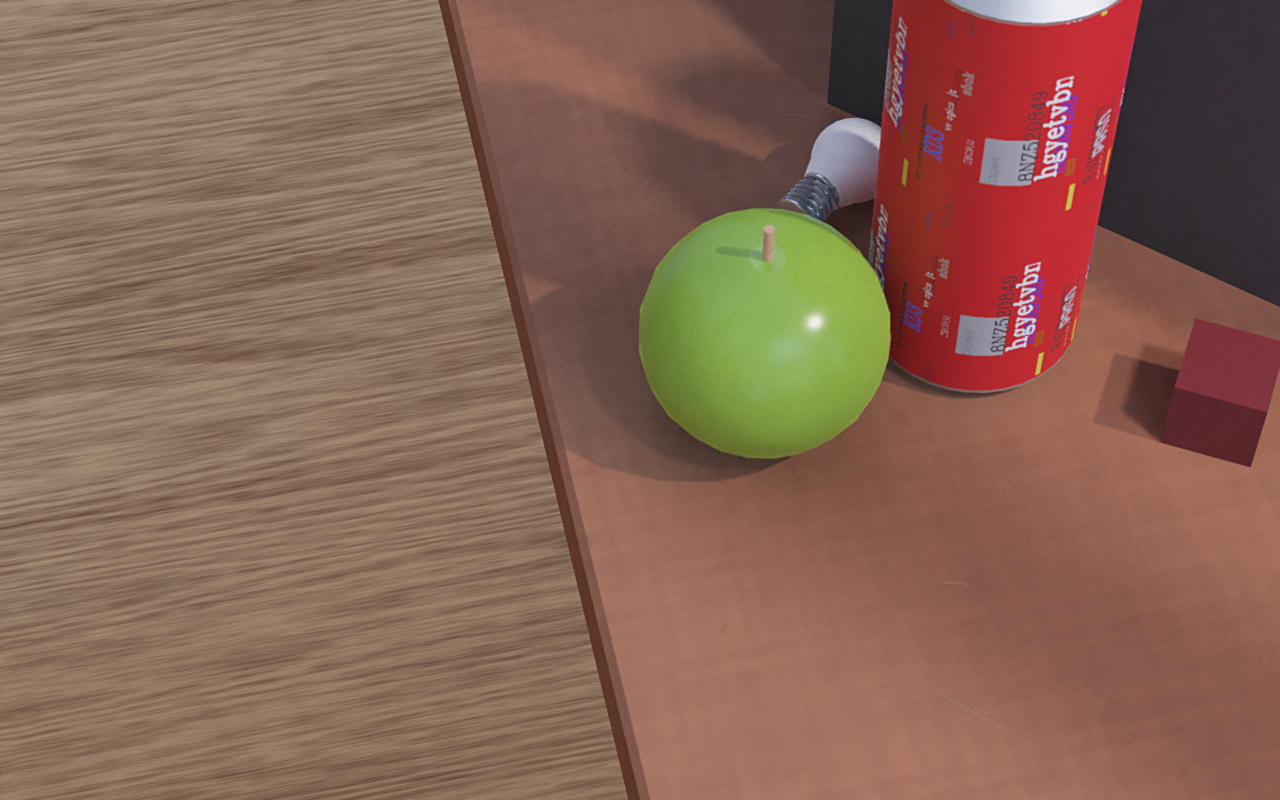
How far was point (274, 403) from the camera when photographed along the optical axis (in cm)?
160.2

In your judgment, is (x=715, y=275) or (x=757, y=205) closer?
(x=715, y=275)

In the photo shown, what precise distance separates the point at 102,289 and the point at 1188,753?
3.871 ft

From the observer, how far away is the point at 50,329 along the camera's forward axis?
1.639 m

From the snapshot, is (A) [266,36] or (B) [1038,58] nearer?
(B) [1038,58]

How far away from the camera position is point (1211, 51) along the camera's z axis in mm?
613

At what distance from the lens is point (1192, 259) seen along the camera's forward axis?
0.666m

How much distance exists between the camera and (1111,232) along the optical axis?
2.218 feet

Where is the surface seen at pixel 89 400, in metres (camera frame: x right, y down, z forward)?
(-0.338, 0.000, 1.605)

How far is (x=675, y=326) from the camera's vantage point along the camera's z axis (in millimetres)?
601

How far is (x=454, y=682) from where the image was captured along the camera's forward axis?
4.859ft

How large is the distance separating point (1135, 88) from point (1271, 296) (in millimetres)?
68

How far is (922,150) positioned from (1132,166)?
9.4 centimetres

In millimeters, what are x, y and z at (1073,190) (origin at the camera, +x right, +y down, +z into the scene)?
(97, -47, 587)

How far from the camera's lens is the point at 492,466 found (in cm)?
157.2

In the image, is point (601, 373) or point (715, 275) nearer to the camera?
point (715, 275)

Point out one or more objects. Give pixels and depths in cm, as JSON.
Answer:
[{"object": "cube", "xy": [1222, 392], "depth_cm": 61.6}]
